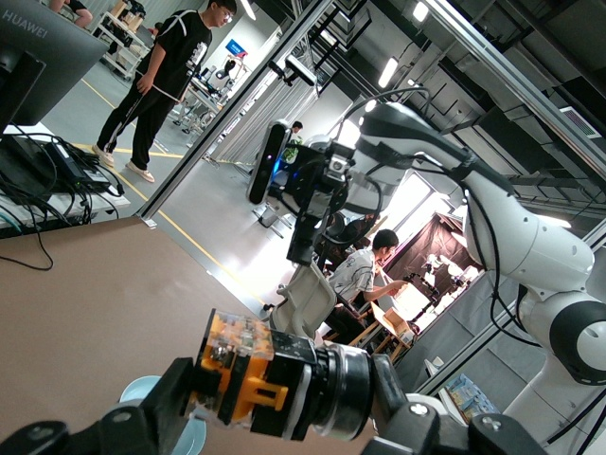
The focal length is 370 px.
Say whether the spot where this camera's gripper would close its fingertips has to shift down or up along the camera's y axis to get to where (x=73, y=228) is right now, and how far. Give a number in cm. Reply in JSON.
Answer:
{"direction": "up", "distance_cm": 7.0}

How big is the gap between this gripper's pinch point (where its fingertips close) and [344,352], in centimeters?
3.7

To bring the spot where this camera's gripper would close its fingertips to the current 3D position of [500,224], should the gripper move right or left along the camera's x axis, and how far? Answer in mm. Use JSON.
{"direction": "right", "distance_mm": 271}

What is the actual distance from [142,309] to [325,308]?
124.2 cm

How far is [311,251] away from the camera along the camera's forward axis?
44.9cm

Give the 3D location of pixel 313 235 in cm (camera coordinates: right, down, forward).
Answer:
(0.9, 0.5, 43.7)

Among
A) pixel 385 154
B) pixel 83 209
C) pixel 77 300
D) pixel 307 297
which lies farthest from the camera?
pixel 307 297

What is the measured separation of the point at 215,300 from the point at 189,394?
46.00 inches

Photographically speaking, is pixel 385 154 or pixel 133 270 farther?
pixel 133 270

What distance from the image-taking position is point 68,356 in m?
0.681

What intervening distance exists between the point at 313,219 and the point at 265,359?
30.6 centimetres

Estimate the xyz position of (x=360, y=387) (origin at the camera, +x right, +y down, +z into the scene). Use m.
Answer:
(0.020, 0.056, 0.132)

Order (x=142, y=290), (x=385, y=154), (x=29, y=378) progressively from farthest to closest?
(x=142, y=290)
(x=29, y=378)
(x=385, y=154)

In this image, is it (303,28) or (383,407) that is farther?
(303,28)

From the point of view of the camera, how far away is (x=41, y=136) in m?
1.091

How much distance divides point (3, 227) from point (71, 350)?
355 millimetres

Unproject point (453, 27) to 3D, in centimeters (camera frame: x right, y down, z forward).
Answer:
(45.0, -62.2, 111.2)

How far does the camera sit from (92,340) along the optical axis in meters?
0.750

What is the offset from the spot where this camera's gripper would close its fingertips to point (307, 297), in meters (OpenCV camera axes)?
(0.018, 0.310, 1.929)

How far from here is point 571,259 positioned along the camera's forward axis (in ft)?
1.638

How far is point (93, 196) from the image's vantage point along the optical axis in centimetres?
114.3

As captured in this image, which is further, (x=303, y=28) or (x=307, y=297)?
(x=307, y=297)

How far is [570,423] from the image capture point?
546 mm

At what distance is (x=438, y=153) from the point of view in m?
0.469

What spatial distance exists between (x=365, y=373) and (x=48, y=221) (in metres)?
1.057

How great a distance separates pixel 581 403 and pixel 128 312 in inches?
36.08

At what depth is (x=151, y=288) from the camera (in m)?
1.046
